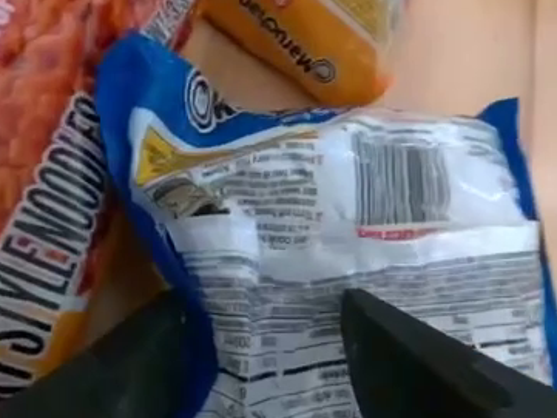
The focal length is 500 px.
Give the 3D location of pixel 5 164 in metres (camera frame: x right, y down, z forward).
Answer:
(-0.046, -0.008, 0.079)

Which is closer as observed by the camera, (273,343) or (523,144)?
(273,343)

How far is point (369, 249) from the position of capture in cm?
10.8

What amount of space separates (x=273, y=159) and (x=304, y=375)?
44 millimetres

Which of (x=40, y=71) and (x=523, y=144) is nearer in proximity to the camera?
(x=40, y=71)

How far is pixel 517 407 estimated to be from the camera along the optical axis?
0.062 meters

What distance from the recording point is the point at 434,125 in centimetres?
13.1

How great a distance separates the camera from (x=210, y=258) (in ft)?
0.295

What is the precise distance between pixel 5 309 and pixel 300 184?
5.9cm

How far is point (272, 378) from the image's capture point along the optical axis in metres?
0.098

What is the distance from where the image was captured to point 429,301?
118 millimetres

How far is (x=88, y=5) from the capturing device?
9.2 cm

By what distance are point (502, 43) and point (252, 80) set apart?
0.400 feet

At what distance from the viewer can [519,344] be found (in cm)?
13.2

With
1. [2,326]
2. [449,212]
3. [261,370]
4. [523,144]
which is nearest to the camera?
[2,326]

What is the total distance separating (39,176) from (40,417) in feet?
0.143

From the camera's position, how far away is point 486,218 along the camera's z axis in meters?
0.129

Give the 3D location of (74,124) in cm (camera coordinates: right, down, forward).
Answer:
(-3.7, -1.5, 8.8)

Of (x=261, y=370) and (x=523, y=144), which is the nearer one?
(x=261, y=370)

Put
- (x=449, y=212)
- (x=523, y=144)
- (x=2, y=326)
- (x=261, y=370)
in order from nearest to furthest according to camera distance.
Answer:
(x=2, y=326), (x=261, y=370), (x=449, y=212), (x=523, y=144)

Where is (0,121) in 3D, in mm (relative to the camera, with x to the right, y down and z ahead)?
(-47, -15, 80)

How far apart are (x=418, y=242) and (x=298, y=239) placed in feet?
0.101
